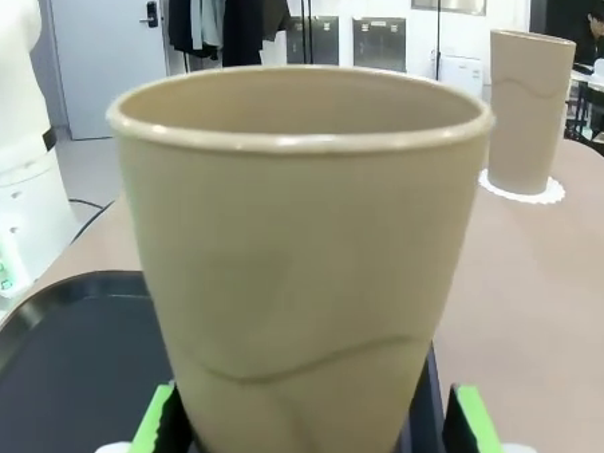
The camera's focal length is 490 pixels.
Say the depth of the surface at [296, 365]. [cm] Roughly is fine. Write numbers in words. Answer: Eight centimetres.
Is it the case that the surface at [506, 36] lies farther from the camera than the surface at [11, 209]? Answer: No.
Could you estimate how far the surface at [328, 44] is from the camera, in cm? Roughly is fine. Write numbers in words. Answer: Three hundred sixty-nine centimetres.
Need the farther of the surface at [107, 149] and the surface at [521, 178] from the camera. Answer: The surface at [107, 149].
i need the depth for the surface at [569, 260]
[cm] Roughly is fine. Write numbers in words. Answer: Thirty-four centimetres.
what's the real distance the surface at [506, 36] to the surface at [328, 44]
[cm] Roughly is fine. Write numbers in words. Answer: Three hundred fifty-four centimetres.
